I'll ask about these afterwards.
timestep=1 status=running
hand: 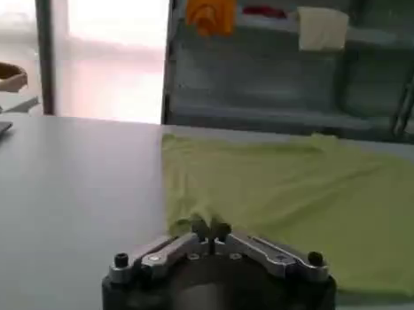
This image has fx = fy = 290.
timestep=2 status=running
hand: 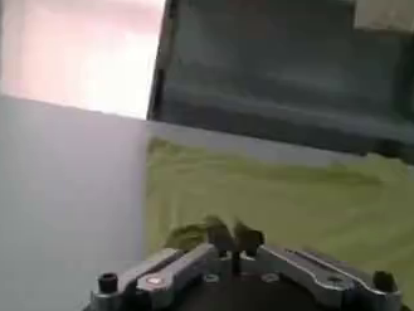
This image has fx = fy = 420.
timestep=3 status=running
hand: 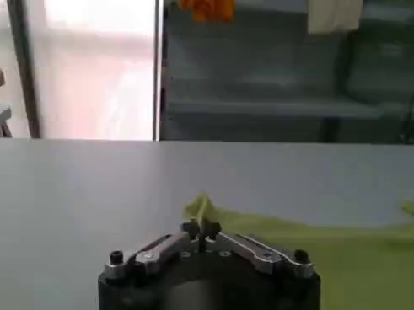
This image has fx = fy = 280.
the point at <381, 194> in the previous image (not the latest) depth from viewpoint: 0.538 m
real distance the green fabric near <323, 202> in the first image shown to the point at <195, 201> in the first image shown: 0.174 m
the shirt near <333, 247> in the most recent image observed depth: 0.275 m
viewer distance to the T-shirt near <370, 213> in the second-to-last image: 0.474 m
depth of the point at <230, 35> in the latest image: 1.309 m
